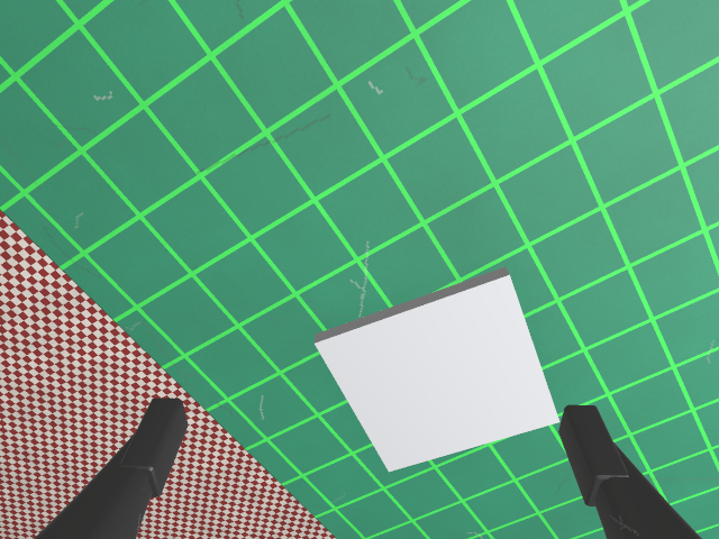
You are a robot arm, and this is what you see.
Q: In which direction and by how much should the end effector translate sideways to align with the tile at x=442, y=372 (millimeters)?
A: right by 24 millimeters
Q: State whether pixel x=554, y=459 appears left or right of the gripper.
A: right
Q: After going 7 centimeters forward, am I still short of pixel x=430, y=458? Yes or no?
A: no
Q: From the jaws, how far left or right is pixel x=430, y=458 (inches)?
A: right by 0.9 inches
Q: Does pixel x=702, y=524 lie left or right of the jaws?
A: right
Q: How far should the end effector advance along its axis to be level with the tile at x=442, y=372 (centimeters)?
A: 4.9 centimeters
